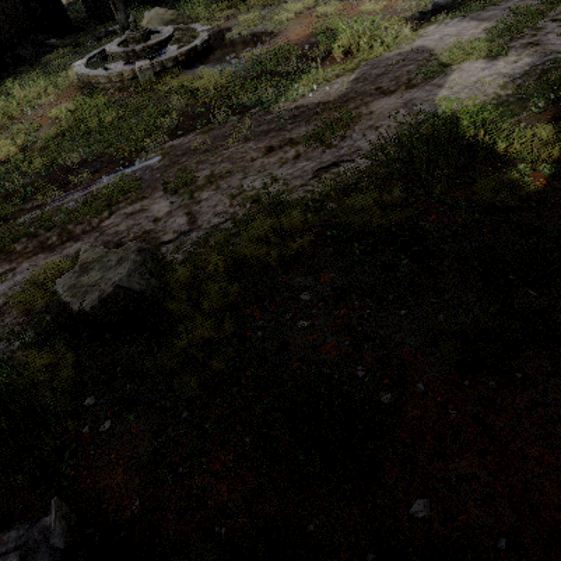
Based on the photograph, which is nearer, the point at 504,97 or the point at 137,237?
the point at 137,237

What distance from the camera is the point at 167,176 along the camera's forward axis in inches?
297

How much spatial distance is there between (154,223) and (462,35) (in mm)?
7652

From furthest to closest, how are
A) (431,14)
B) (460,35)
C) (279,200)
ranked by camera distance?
(431,14)
(460,35)
(279,200)

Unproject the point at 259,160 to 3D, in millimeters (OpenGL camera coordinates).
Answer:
(-369, 2029, -7335)

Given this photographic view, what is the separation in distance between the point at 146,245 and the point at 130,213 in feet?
4.03

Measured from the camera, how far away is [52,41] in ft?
69.2

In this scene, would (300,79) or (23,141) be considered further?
(23,141)

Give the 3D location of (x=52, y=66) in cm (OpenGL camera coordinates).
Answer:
(-903, 847, -1681)

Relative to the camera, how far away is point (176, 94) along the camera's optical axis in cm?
1051

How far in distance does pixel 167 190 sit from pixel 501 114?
5.42m

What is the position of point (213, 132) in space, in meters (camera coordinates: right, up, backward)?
(-1.32, 2.89, -8.44)

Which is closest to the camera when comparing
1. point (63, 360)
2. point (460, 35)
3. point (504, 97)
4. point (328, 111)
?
point (63, 360)

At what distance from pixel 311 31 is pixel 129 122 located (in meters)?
5.89

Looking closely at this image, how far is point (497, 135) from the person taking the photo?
6.24m

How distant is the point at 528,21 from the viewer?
9146 mm

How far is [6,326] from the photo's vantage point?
562 cm

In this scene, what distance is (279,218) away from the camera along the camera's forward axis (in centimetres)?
610

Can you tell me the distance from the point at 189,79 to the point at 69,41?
14711mm

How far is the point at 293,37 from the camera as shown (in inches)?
467

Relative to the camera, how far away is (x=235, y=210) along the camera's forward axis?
20.9ft

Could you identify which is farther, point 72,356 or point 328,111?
point 328,111

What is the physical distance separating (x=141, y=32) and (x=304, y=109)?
707 centimetres
